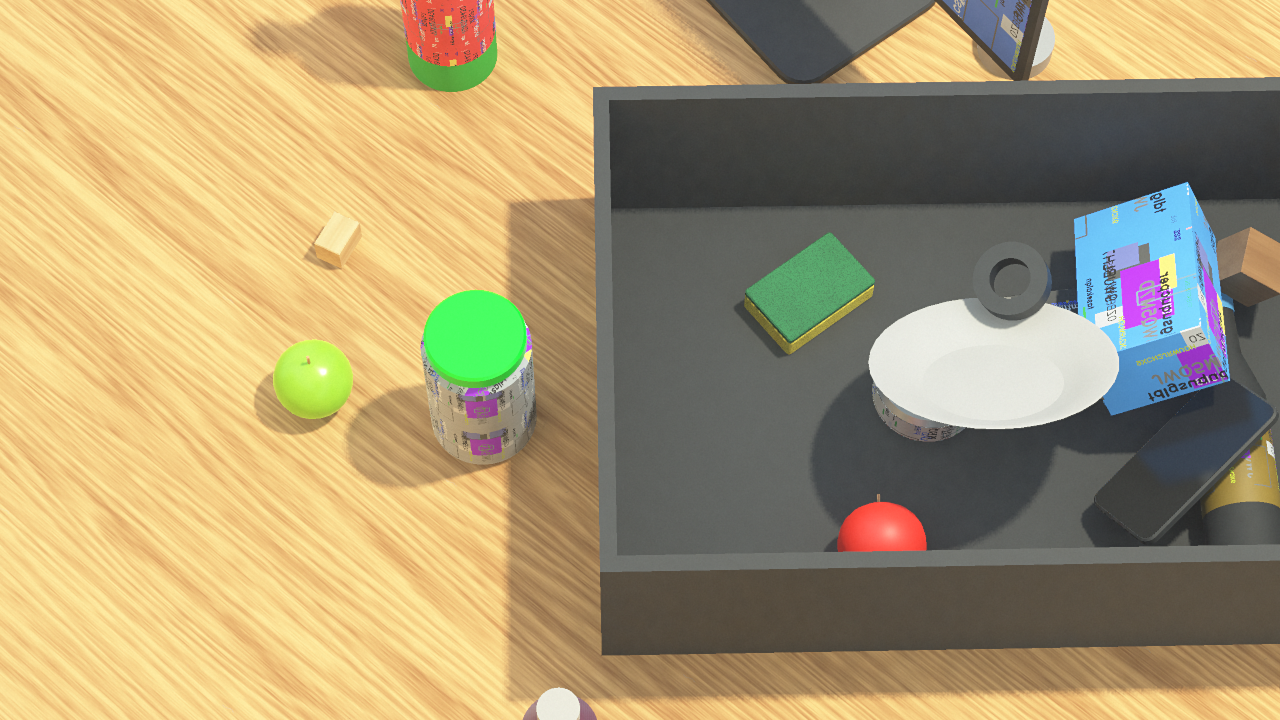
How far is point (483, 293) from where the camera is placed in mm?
1943

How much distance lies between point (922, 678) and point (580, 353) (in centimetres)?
37.8

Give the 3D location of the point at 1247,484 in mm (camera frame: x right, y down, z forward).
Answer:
(460, 94, 1971)

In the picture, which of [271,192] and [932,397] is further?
[271,192]

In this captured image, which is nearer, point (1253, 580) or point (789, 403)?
point (1253, 580)

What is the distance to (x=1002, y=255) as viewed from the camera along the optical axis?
2.006 m

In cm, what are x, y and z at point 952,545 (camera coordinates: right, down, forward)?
(24.1, 14.3, 201.3)

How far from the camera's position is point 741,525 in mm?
2019

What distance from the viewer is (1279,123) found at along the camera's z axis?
2.046m

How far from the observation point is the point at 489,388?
1.927m

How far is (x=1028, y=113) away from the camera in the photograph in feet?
6.642

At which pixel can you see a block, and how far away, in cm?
(338, 240), 210.5 cm

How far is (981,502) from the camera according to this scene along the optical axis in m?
2.029

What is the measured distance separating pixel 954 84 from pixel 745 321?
25.8 cm

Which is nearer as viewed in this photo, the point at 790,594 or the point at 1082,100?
the point at 790,594

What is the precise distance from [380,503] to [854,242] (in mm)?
443

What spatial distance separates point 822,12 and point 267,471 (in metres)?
0.617

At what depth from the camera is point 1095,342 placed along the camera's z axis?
1968 mm

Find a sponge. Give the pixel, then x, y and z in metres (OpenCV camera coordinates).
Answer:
(809,293), at (0.135, -0.053, 2.080)
